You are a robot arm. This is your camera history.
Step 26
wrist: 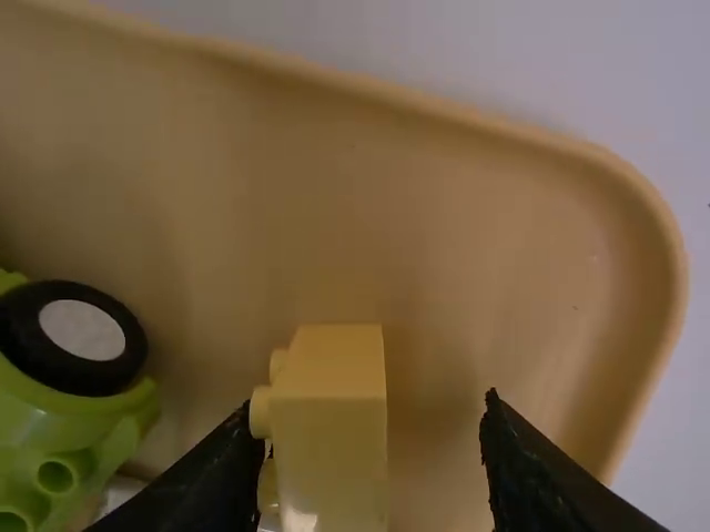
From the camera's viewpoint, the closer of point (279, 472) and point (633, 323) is point (279, 472).
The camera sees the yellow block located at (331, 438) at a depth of 7 centimeters.
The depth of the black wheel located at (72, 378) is 8 centimeters.
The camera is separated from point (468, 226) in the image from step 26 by 9 centimeters.
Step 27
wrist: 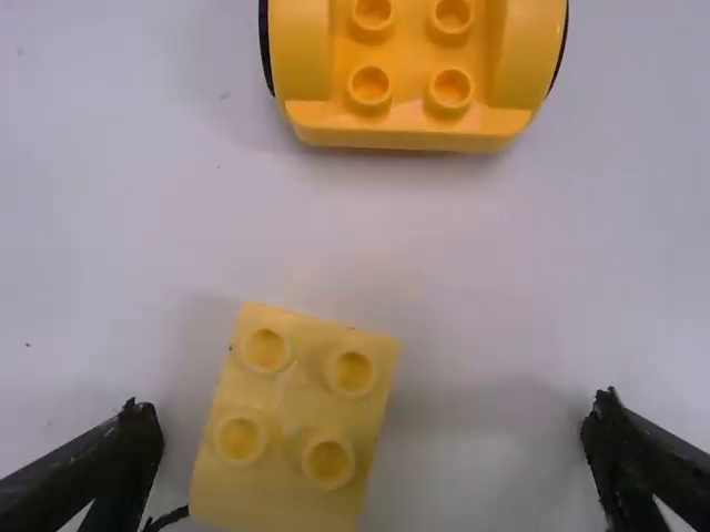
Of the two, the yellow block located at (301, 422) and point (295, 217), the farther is point (295, 217).
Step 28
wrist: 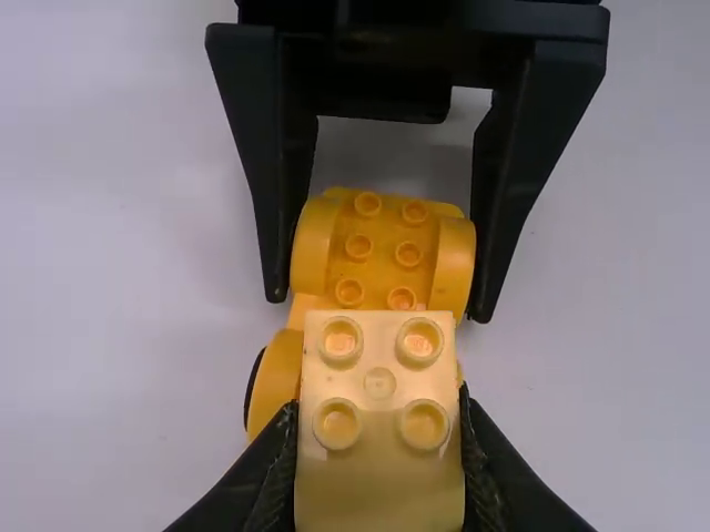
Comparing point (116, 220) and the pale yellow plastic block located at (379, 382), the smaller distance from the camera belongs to the pale yellow plastic block located at (379, 382).
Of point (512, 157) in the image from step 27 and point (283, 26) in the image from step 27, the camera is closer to point (283, 26) in the image from step 27.
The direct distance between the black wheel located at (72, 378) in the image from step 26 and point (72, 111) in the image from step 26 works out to 5 centimeters.
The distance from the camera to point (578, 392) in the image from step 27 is 10 centimeters.
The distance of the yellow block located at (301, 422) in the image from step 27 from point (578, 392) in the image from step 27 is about 7 centimeters.
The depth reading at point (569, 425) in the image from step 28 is 14 centimeters.
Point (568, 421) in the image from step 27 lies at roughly 10 centimeters from the camera.
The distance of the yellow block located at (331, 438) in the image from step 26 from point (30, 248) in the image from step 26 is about 8 centimeters.
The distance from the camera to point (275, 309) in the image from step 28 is 16 centimeters.
